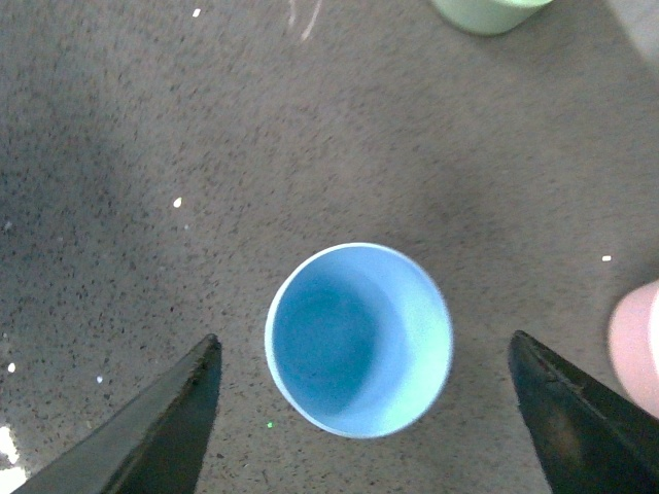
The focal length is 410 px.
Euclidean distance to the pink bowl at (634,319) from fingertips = 27.1 centimetres
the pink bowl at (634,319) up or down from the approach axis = down
